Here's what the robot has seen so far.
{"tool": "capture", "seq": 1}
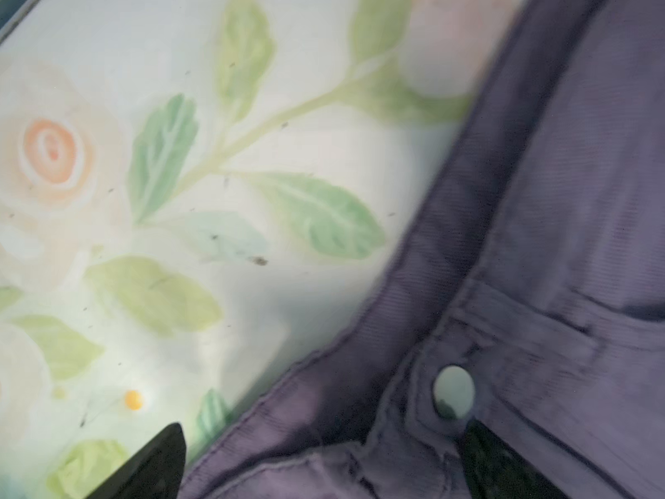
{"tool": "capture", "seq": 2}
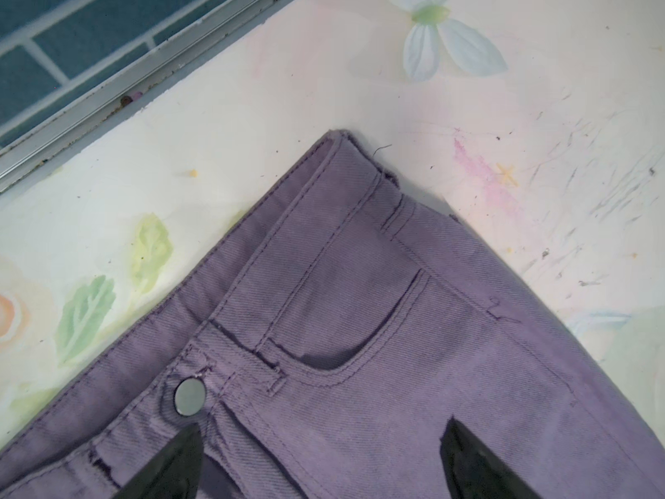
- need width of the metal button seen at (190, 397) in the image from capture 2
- Around 1.8 centimeters, I'd say.
